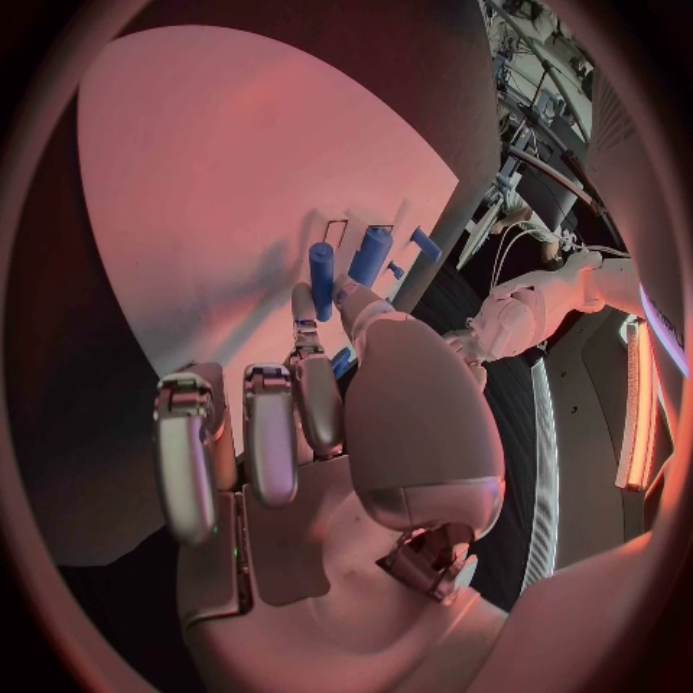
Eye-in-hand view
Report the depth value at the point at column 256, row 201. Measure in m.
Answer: Its depth is about 0.079 metres.
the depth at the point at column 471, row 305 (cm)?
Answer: Roughly 199.4 centimetres.
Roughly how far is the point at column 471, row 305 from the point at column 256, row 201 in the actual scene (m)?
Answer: It comes to 2.513 metres.
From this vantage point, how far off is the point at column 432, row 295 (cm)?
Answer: It's roughly 176.4 centimetres from the lens.
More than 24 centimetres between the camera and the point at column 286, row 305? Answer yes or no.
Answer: no
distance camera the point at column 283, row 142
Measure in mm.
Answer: Maybe 68 millimetres.
